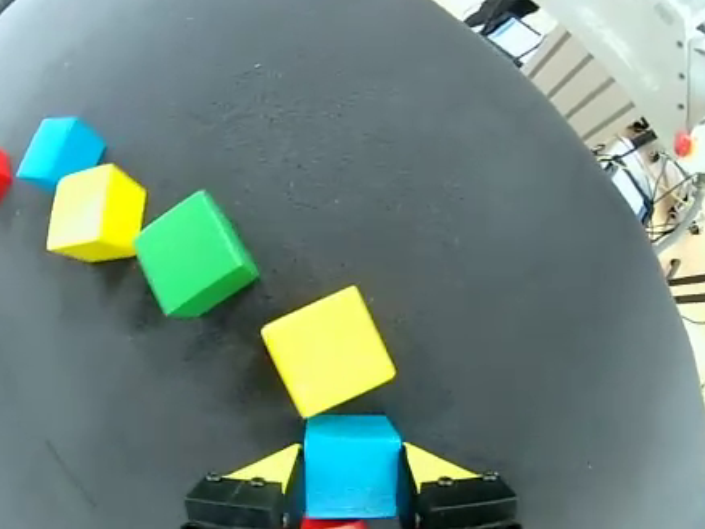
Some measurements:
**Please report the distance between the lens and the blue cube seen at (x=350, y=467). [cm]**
9.1 centimeters.

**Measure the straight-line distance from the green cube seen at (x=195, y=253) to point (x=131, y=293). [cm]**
5.3 centimeters.

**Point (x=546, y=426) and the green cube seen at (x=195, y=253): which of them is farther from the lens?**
Point (x=546, y=426).

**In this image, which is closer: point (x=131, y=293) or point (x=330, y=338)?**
Point (x=330, y=338).

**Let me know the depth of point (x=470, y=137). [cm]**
14.6 centimeters.

